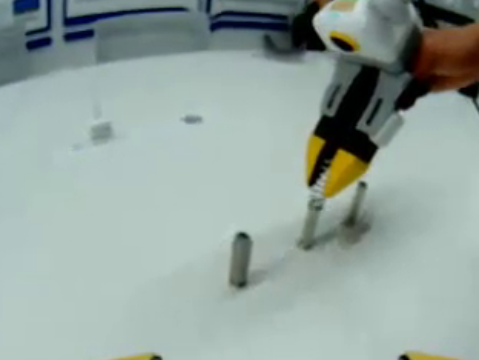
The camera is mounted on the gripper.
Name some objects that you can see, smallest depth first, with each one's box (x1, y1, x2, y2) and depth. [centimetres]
metal cylinder: [229, 232, 253, 288], 25.2 cm
metal cylinder: [298, 197, 324, 251], 32.9 cm
gray mesh chair: [94, 12, 210, 63], 88.0 cm

